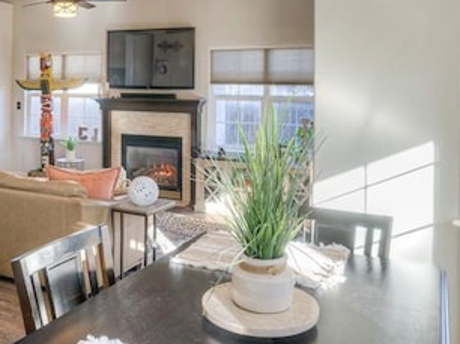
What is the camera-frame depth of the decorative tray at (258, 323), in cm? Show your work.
Edge pixels: (201, 307), (320, 317)
Actual size parallel to the image plane ≈ 33.3 cm
Size in the image = √((320 - 201)² + (317 - 307)²) = 119 px
Focal length ≈ 490 px
Depth = focal length × actual size / size in the image = 490 × 33.3 / 119 = 137.1 cm
